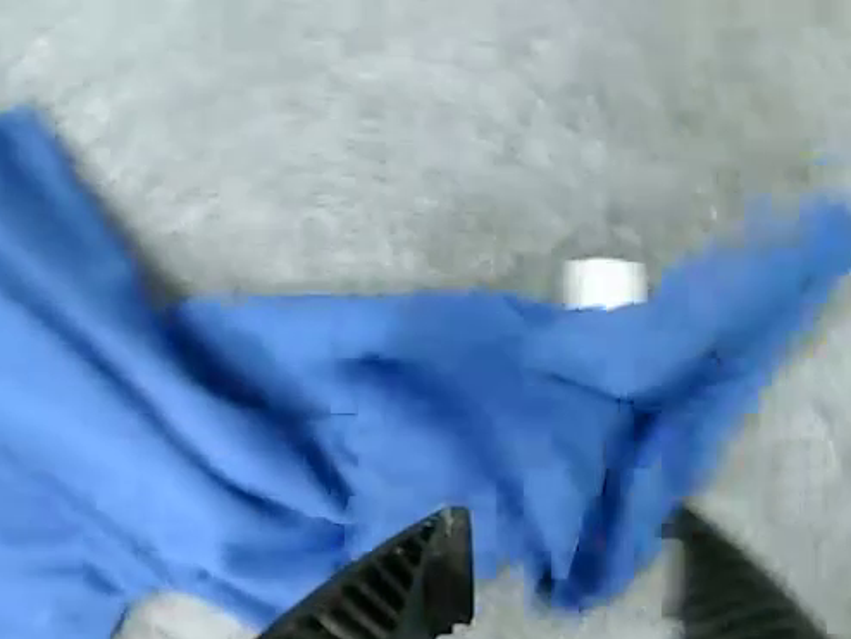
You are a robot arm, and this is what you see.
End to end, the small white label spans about 30 mm.
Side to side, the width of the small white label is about 17 mm.
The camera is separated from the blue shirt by 259 mm.
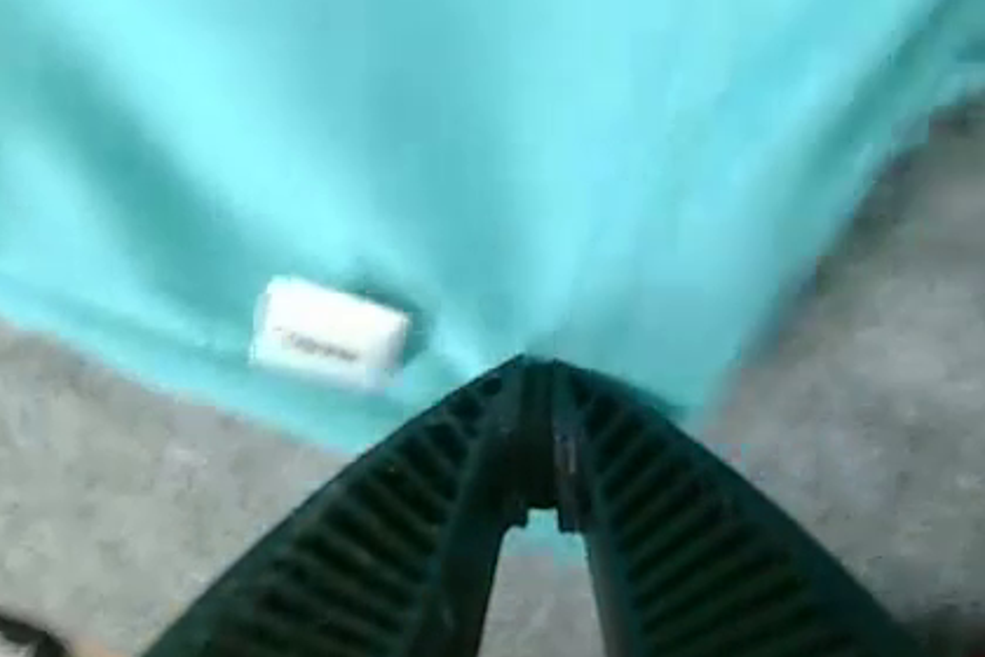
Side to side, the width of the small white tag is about 26 mm.
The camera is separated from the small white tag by 162 mm.
